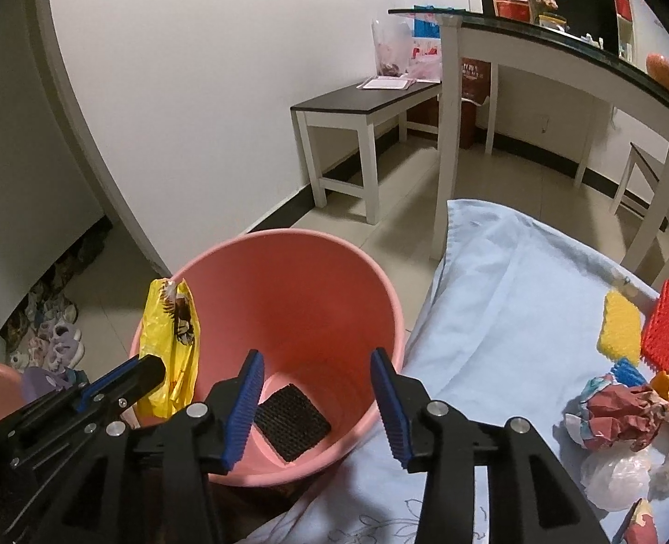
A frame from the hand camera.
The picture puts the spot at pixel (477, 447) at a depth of 0.063 m.
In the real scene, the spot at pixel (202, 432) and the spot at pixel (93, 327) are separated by 1.293 m, point to point.
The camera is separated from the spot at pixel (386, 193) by 1.218 m.
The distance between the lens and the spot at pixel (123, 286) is 1.022 m.
